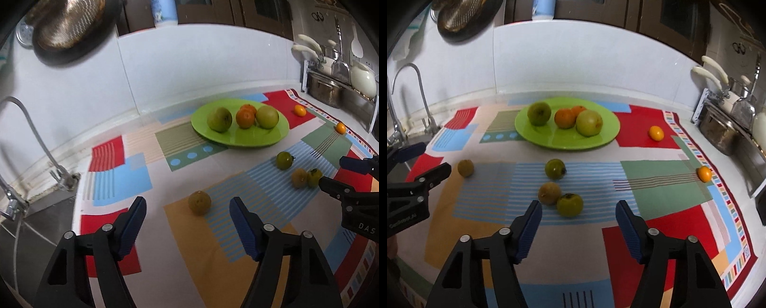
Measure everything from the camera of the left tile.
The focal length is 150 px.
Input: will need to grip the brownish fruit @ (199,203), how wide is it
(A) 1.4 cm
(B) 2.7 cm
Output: (B)
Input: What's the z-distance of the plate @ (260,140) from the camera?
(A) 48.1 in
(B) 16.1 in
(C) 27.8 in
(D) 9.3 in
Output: (D)
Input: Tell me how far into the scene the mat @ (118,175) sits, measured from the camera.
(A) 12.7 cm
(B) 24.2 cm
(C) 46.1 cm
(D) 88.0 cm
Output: (B)
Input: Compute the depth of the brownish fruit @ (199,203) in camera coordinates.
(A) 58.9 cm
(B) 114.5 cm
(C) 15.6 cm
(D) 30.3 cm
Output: (C)
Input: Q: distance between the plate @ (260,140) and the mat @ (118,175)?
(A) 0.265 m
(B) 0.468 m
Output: (A)
